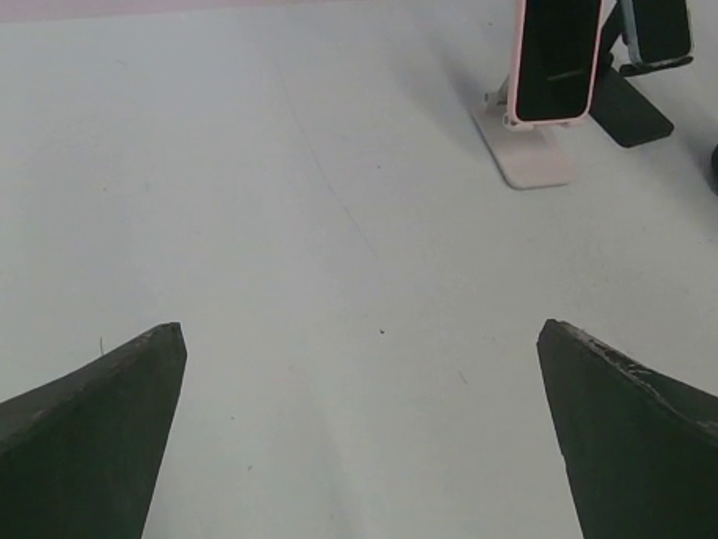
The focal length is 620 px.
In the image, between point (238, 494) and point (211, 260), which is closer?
point (238, 494)

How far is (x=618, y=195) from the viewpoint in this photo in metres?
0.548

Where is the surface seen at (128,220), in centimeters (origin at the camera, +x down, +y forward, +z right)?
(-3.7, 46.8, -17.6)

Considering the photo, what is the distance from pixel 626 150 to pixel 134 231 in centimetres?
45.5

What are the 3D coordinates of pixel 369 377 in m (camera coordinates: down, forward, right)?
(0.073, 0.416, 0.008)

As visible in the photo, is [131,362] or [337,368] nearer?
[131,362]

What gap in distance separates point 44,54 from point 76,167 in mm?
155

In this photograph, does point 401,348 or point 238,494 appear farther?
point 401,348

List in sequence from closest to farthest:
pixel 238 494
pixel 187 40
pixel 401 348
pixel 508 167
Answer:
1. pixel 238 494
2. pixel 401 348
3. pixel 508 167
4. pixel 187 40

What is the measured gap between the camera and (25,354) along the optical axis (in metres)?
0.397

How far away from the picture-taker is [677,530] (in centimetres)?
8.4

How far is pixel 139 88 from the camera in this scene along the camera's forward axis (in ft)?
1.819

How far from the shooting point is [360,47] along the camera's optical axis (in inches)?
24.83

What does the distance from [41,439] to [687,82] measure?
75.1cm

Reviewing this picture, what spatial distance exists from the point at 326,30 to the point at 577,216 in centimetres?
32.6

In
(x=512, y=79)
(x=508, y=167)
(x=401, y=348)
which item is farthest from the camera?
(x=508, y=167)

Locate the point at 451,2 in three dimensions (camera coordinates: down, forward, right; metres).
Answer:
(-0.313, 0.705, 0.109)

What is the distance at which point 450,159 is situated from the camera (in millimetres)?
549

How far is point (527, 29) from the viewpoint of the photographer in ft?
1.559

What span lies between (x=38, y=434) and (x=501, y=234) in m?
0.452

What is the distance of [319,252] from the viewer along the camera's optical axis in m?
0.472

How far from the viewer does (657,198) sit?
0.553 m

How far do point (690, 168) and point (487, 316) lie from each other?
29.0 centimetres
